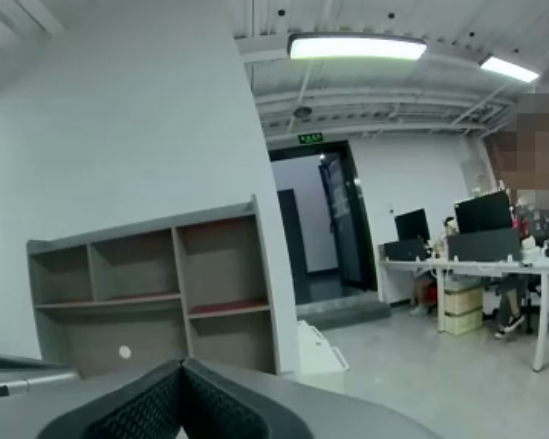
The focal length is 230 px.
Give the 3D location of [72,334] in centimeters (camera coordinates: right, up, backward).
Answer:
(-75.7, -45.4, -59.8)

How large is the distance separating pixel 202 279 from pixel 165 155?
47.4cm

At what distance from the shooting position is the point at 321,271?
4070 millimetres

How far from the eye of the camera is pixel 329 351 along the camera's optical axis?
4.056 feet

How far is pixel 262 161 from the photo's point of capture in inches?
32.77

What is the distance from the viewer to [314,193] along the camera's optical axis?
4.253 metres

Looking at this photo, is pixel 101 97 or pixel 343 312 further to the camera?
pixel 343 312

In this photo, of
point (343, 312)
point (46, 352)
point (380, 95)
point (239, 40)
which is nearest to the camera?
point (46, 352)

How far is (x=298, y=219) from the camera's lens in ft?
13.597

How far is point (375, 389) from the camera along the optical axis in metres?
1.541

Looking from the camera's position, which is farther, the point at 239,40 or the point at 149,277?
the point at 239,40

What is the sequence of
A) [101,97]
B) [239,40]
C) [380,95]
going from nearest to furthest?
[101,97] → [239,40] → [380,95]

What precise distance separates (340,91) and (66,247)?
9.567ft

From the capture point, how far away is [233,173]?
80.7 centimetres

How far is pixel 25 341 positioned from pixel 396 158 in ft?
15.365

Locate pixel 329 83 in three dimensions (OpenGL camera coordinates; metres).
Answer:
(0.687, 1.507, -2.574)

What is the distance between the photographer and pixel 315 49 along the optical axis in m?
1.514

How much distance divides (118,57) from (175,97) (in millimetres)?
418

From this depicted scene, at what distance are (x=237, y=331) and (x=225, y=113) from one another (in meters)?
0.787

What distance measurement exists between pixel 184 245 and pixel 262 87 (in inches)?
88.87

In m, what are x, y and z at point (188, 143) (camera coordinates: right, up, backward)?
(-0.298, 0.289, -0.798)

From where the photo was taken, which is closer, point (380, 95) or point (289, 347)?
point (289, 347)

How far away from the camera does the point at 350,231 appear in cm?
376.9
